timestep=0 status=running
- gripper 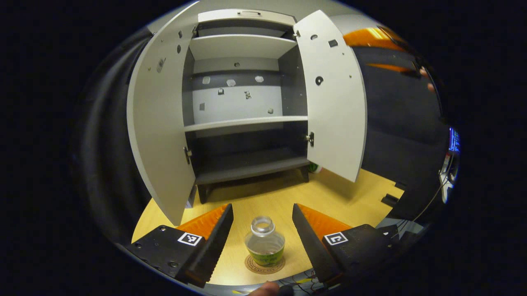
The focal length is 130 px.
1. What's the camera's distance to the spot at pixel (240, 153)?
66.3 centimetres
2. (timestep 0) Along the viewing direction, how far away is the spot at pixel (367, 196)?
37.3 centimetres
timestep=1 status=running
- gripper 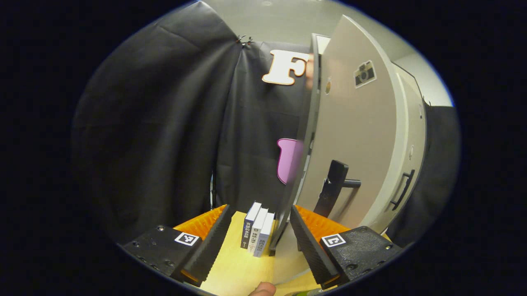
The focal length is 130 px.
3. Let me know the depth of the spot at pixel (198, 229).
8.0 centimetres
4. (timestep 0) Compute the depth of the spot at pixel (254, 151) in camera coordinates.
66.5 centimetres
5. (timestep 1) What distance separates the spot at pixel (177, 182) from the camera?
42.9 centimetres
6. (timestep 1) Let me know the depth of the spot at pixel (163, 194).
35.7 centimetres
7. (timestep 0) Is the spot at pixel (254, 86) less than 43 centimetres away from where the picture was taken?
no
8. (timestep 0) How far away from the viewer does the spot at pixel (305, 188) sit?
50.1 centimetres
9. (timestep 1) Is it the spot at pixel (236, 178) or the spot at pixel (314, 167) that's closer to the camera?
the spot at pixel (314, 167)
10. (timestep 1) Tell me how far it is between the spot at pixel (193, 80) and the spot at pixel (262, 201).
80.4 centimetres
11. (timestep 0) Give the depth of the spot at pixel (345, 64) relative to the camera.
23.4 centimetres
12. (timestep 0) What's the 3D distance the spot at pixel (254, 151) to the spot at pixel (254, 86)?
40.0 centimetres
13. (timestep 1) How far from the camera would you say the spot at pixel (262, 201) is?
75.0 centimetres
